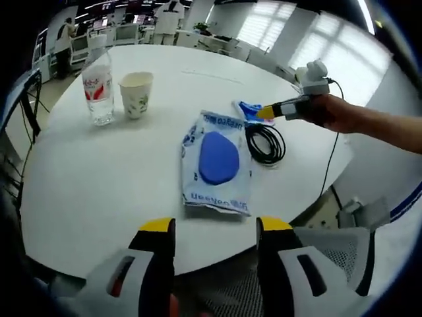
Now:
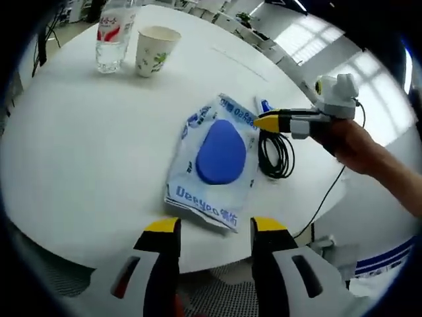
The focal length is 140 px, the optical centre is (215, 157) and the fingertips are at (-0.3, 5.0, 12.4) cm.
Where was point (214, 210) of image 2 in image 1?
[224, 202]
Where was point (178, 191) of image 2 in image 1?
[192, 196]
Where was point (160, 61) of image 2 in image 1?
[144, 102]
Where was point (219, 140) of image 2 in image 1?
[212, 148]
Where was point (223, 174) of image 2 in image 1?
[223, 173]
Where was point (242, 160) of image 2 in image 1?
[236, 158]
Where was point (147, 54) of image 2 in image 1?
[132, 100]
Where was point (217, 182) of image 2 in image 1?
[221, 181]
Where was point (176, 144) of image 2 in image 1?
[179, 163]
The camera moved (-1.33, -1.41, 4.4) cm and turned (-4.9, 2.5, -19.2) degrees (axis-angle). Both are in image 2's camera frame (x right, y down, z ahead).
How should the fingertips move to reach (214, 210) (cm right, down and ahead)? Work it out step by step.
Match in image 1: (224, 202)
Lens distortion: small
Corrected for the turn = (224, 202) rotated by (4.9, -2.5, 19.2) degrees = (205, 189)
Shift in y = 189 - 210 = -21 px
Pixels from centre = 189 - 157 = 32 px
Depth = (focal length * move down - pixels from centre * move ahead) / shift = (140 * (-1.41) - 32 * 4.4) / (-21) = (-197.4 - 140.8) / (-21) = -338.2 / (-21) = 16.1 cm
Right of the camera ≈ -0.2 cm
Down from the camera ≈ 6.3 cm
From the fingertips = (right, down, depth) - fingertips = (-0.2, 6.3, 16.1) - (-0.3, 5.0, 12.4) = (0.1, 1.3, 3.7) cm
Between the fingers? no
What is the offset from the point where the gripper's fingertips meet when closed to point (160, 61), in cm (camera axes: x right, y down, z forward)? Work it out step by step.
Match in image 1: (144, 102)
Lens distortion: too large to triangulate
Depth ≈ 16.8 cm
Right of the camera ≈ -8.6 cm
Down from the camera ≈ -15.1 cm
From the fingertips = (right, down, depth) - fingertips = (-8.6, -15.1, 16.8) - (-0.3, 5.0, 12.4) = (-8.3, -20.1, 4.4) cm
Between the fingers? no
